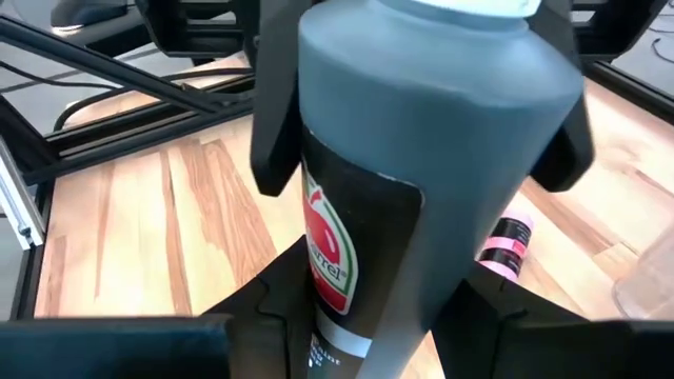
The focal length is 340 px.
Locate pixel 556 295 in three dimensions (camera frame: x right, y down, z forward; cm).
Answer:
(19.1, 9.1, 29.6)

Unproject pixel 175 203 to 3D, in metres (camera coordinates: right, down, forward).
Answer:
(-0.189, 0.015, 0.399)

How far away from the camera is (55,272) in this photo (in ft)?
1.153

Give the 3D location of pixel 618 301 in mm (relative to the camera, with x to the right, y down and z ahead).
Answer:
(239, 94, 288)

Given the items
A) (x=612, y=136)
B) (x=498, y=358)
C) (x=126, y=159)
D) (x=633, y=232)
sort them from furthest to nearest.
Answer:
1. (x=126, y=159)
2. (x=612, y=136)
3. (x=633, y=232)
4. (x=498, y=358)

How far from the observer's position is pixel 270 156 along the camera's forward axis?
62mm

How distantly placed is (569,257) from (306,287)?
329mm

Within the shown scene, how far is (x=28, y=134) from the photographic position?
40.0cm

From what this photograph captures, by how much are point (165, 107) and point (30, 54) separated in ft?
0.511

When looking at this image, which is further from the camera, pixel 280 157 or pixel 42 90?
pixel 42 90

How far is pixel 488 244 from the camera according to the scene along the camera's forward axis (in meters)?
0.302

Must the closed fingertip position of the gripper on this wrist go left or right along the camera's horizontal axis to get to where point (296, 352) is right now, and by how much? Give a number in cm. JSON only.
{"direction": "left", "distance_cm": 1.9}

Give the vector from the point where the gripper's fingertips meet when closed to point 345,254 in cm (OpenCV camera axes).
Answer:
(-0.9, -0.6, -4.4)

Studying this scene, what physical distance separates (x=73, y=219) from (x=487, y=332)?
472 millimetres

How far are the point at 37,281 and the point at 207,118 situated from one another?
26.4 centimetres

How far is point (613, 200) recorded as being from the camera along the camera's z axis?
1.156ft

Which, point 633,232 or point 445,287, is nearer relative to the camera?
point 445,287

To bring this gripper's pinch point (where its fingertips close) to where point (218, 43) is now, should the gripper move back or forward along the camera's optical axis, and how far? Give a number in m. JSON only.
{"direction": "forward", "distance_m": 0.025}

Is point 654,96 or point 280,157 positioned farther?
point 654,96

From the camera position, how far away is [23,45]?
0.338 meters

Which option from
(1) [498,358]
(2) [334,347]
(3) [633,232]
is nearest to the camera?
(1) [498,358]

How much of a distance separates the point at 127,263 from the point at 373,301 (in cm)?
36.3

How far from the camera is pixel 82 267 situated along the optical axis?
352 mm

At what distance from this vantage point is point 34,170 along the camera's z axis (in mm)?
415

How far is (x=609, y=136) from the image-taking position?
412 mm

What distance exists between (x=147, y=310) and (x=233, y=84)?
33.6 centimetres

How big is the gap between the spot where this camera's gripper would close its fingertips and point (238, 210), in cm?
30.2
